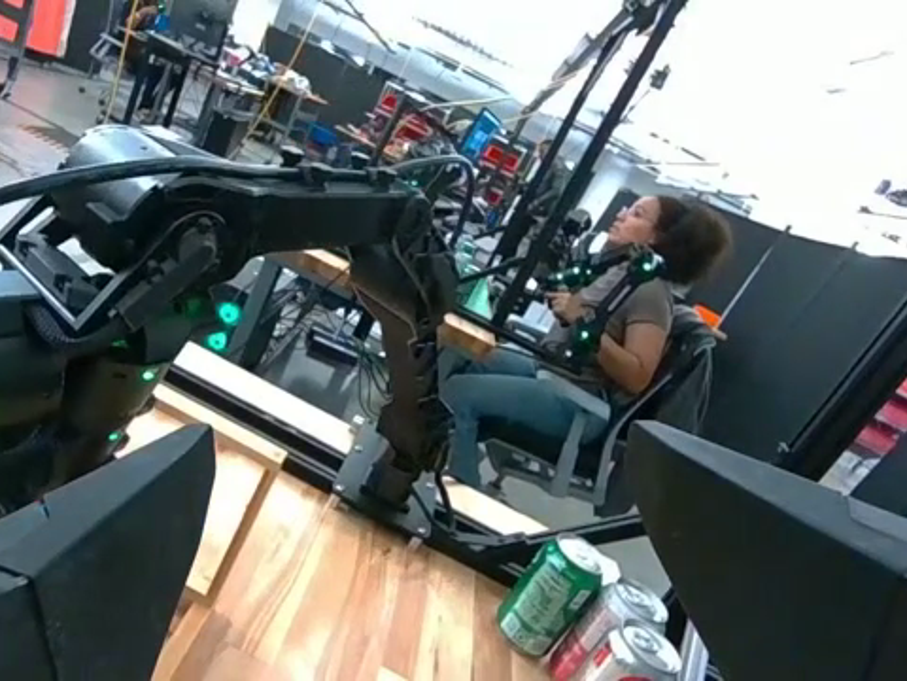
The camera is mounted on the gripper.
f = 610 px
How long is the can at (548, 596), measured along its longest visible side?
[A] 6.9 cm
[B] 13.1 cm
=> [B]
Could you estimate how far the can at (548, 596) is from the camera?
[A] 122.7 cm
[B] 62.4 cm
[C] 241.6 cm
=> [B]
